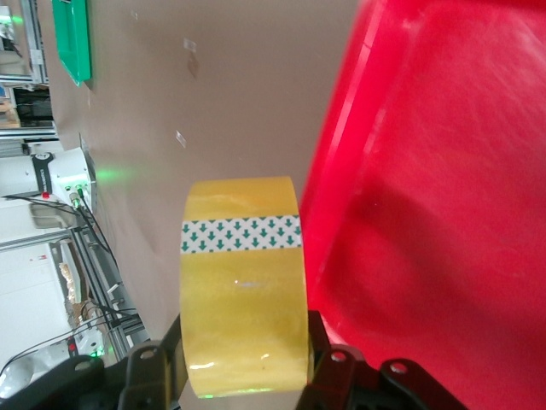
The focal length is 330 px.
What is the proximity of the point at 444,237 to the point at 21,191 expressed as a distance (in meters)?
1.174

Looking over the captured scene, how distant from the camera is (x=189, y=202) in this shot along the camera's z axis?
0.461 ft

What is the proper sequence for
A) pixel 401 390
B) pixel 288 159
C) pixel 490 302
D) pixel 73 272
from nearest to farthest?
pixel 401 390
pixel 490 302
pixel 288 159
pixel 73 272

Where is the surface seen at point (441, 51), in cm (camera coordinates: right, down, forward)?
(9.5, -8.8, 18.6)

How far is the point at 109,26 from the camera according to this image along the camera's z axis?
653mm

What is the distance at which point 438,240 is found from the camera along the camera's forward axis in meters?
0.209

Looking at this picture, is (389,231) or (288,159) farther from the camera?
(288,159)

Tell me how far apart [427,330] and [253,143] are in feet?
0.760

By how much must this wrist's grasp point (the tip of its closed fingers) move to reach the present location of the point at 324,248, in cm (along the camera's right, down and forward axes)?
(5.4, -2.3, 12.2)

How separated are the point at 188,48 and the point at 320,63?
23.3cm

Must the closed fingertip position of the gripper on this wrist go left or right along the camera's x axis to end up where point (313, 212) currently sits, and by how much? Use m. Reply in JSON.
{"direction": "right", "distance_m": 0.041}

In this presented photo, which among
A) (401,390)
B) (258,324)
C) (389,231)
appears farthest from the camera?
(389,231)

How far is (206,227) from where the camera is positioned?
13.0 centimetres

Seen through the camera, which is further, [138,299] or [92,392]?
[138,299]

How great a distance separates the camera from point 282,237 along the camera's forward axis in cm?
12.8

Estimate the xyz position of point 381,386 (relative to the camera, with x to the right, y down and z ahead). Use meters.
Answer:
(0.034, 0.058, 0.106)

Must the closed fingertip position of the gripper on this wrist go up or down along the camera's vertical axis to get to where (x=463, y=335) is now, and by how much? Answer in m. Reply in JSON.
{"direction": "down", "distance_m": 0.022}

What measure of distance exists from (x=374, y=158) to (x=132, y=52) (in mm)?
526

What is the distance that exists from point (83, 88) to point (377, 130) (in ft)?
3.266

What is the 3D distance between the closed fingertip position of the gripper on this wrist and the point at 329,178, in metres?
0.123

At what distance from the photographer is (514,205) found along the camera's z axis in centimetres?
17.3

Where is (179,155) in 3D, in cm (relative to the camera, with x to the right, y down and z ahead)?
(-14.5, -7.7, 50.1)

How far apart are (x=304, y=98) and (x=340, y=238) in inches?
4.76

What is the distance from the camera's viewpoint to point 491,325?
193 mm

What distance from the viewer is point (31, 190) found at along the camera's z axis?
0.999 metres

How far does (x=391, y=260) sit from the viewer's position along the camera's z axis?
239 millimetres

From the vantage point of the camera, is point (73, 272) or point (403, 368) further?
point (73, 272)
